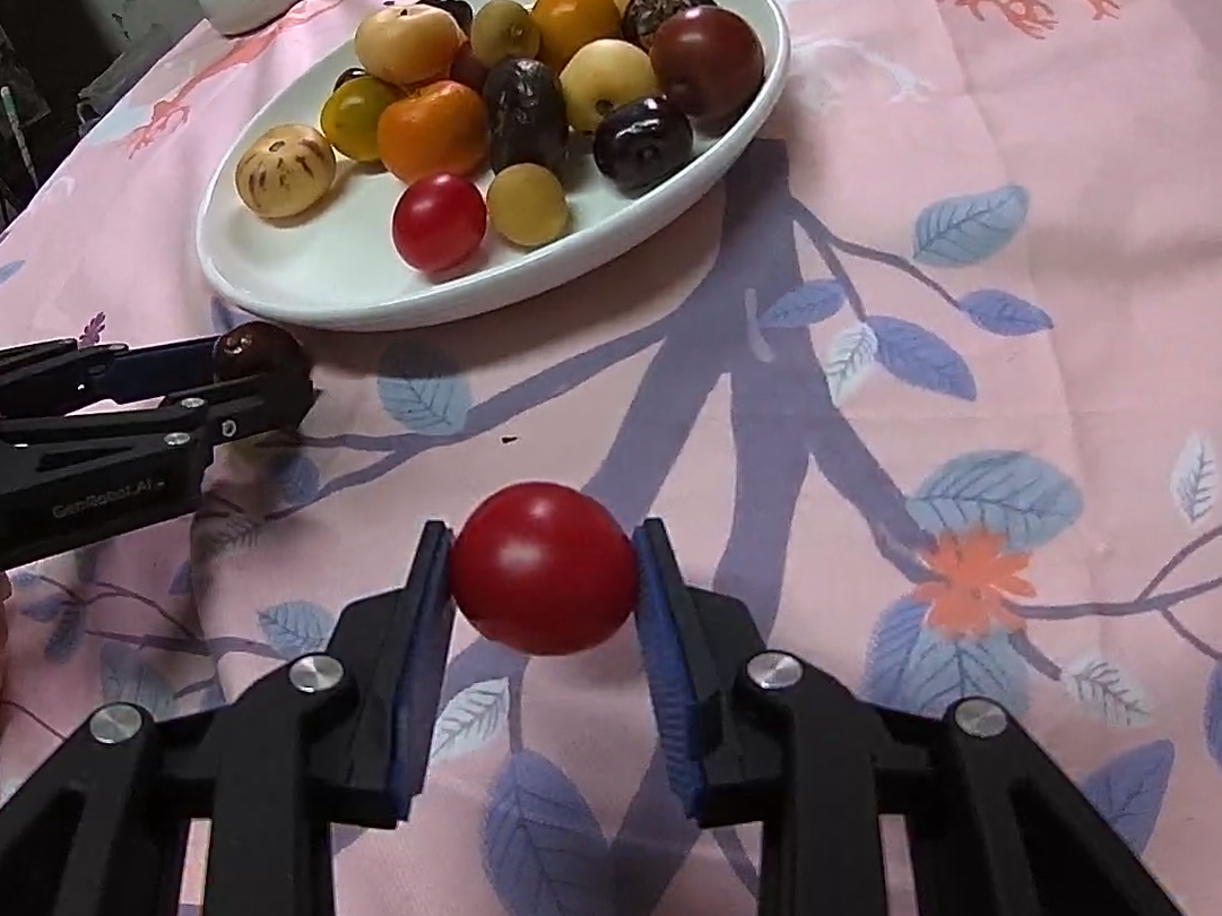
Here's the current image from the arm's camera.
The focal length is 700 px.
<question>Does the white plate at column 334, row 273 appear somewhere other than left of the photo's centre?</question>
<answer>no</answer>
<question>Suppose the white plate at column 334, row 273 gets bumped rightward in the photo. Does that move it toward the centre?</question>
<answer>yes</answer>
